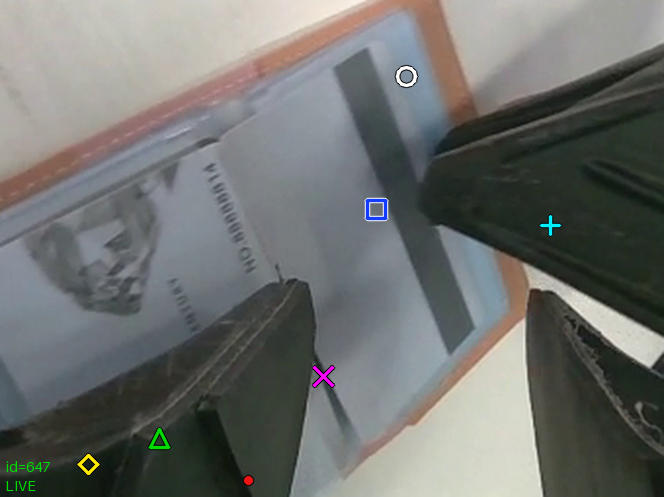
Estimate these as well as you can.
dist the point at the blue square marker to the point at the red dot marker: 8.7 cm
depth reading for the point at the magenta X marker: 17.5 cm
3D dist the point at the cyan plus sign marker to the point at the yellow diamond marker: 10.1 cm
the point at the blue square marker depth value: 17.8 cm
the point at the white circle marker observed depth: 18.0 cm
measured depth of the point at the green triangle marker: 7.7 cm
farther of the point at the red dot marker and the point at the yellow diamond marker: the point at the red dot marker
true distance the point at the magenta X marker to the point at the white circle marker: 7.4 cm
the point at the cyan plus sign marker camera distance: 14.3 cm
